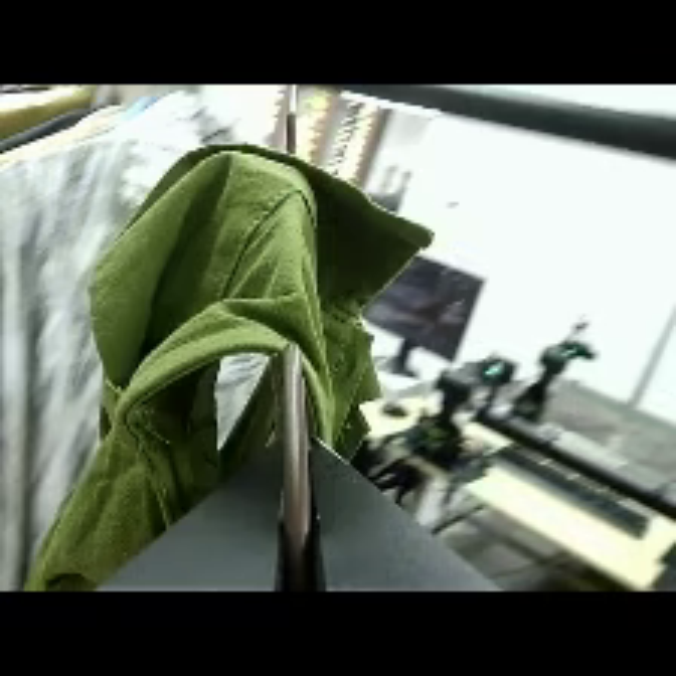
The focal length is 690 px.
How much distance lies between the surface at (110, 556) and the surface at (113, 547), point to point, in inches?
0.1 in
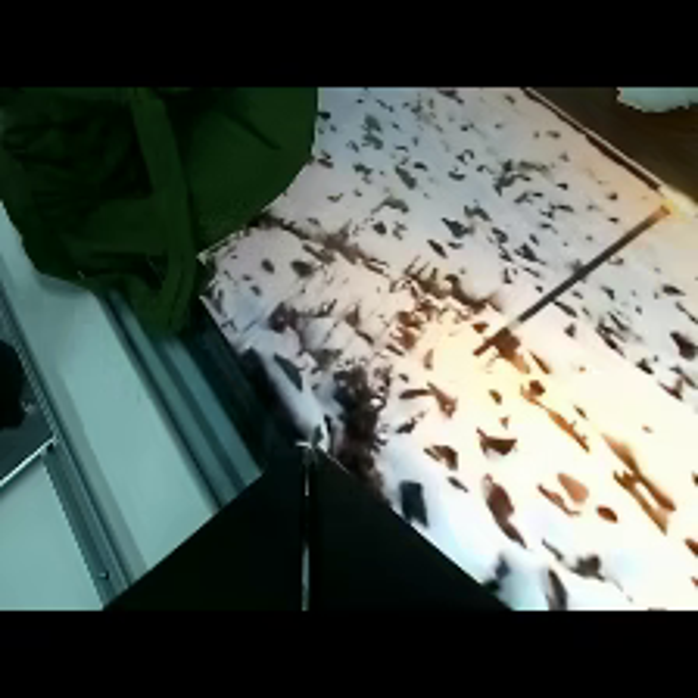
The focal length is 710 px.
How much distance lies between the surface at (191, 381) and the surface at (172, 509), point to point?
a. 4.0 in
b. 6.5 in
a
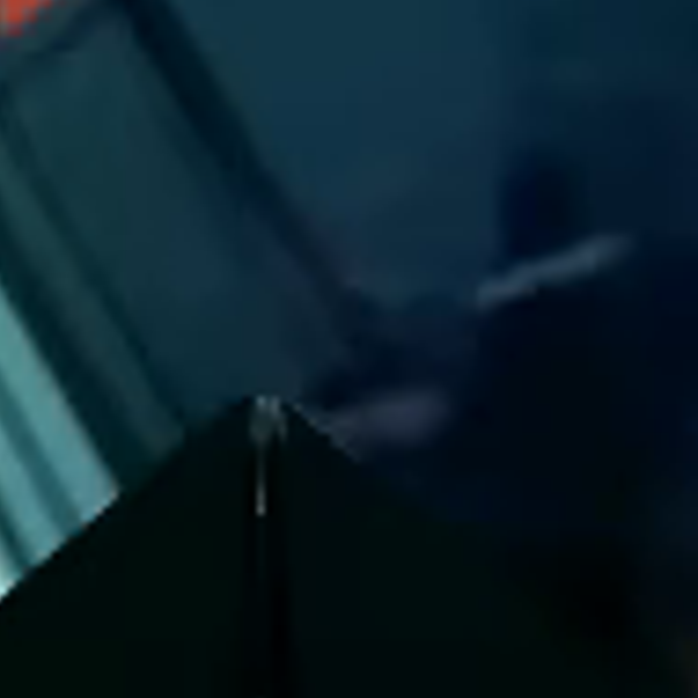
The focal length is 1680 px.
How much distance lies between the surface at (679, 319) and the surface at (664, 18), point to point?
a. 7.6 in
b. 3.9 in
b
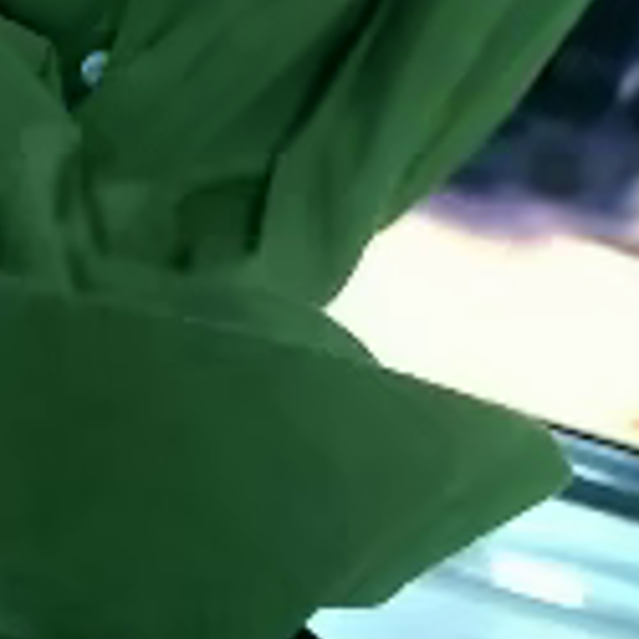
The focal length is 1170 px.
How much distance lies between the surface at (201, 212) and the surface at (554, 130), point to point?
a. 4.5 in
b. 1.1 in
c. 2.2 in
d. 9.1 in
a
